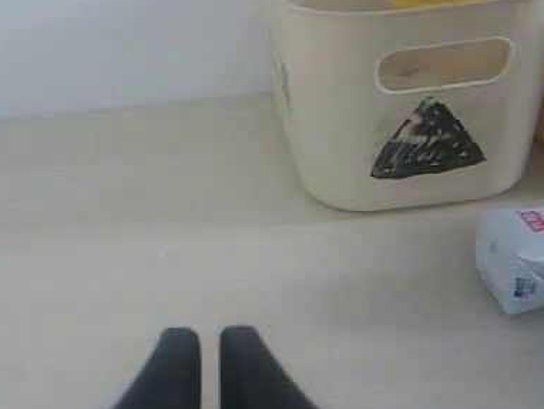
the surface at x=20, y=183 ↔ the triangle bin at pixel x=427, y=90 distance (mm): 334
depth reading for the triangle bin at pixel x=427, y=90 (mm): 431
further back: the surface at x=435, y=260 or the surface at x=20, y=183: surface at x=20, y=183
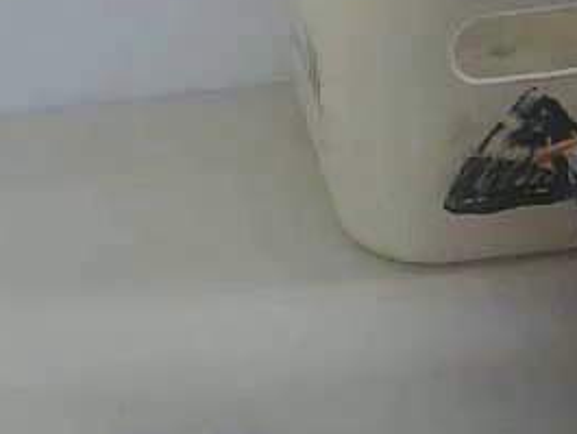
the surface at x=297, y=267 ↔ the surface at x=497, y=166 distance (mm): 104
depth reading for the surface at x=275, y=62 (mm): 695
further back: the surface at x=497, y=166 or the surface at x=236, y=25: surface at x=236, y=25
